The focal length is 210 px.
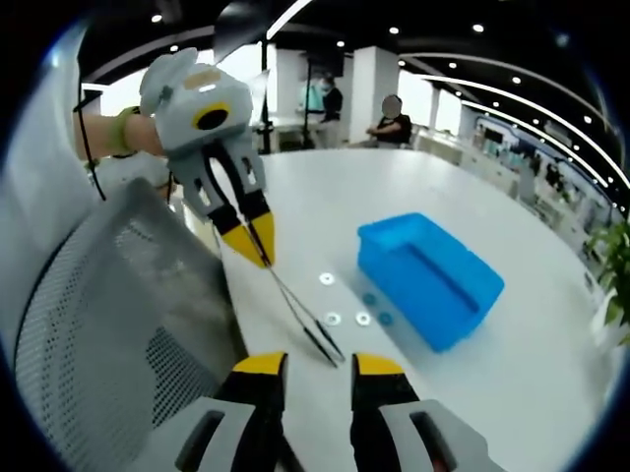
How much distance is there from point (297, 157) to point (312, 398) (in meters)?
0.71

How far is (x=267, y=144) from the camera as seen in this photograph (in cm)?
85.4

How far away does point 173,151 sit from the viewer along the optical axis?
4.71 inches

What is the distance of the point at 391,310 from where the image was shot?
0.710 ft

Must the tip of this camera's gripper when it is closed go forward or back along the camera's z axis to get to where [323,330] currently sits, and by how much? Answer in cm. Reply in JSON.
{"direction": "forward", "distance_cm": 6.6}

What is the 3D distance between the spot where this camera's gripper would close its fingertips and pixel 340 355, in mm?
62

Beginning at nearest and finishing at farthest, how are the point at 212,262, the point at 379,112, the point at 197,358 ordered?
the point at 197,358 → the point at 212,262 → the point at 379,112

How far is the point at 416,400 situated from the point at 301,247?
0.26m

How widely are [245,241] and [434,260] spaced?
9.90 inches

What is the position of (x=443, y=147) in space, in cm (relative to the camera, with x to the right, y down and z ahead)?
(193.6, -160.8, 247.8)

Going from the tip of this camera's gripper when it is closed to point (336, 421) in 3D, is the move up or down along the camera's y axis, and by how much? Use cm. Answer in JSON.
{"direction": "down", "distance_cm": 7.4}

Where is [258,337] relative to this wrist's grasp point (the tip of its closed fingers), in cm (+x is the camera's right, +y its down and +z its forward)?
(-6.1, 2.1, 6.0)

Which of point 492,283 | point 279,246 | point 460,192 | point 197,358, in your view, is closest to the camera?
point 197,358

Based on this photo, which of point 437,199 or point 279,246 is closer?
point 279,246

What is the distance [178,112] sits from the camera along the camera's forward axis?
0.294 ft

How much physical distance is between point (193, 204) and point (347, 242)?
21.9cm

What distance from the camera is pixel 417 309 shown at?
0.611 ft

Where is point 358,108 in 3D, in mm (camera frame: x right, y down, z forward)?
(811, -2816, 3312)

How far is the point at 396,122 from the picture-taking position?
1830 mm

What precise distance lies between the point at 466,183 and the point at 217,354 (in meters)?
0.93

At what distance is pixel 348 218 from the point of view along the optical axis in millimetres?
361

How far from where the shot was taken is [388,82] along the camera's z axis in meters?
2.75

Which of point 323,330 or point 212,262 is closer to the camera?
point 323,330

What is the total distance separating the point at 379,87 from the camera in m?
2.79

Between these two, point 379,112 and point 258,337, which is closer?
point 258,337

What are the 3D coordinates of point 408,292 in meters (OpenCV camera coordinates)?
(0.092, 0.041, 0.195)

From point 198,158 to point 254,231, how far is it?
0.08 meters
